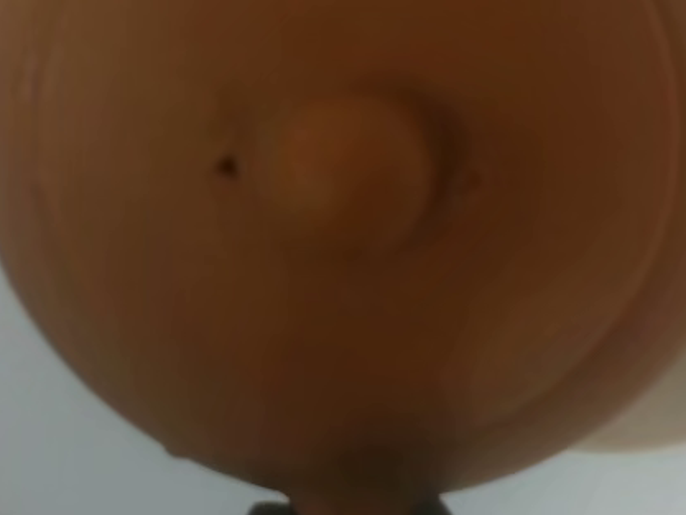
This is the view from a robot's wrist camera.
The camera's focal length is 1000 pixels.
**Question:** How much distance lies between pixel 12,387 and pixel 663,479, point to point in centimeters? Reply in plain English.
**Answer:** A straight line from pixel 12,387 to pixel 663,479 would be 15 centimeters long.

**Question:** How far do you reckon pixel 35,497 is from pixel 602,448 in centimeters? Reply in plain English.
**Answer:** The estimated distance from pixel 602,448 to pixel 35,497 is 14 centimeters.

**Question:** What's the as-the-crow-flies distance from pixel 522,494 to pixel 78,426 in centimeters? Reply in plain English.
**Answer:** Pixel 522,494 and pixel 78,426 are 11 centimeters apart.

**Question:** Estimate depth: pixel 35,497. I need it in centimeters. Reply in plain English.
**Answer:** The camera sees pixel 35,497 at a depth of 25 centimeters.

**Question:** What is the depth value of pixel 522,494 in centimeters? Reply in plain English.
**Answer:** Along the camera's viewing axis, pixel 522,494 is 22 centimeters out.

**Question:** Tell me the distance from the camera to pixel 78,426. I need it in centimeters. Reply in plain English.
**Answer:** The distance between the camera and pixel 78,426 comes out to 24 centimeters.

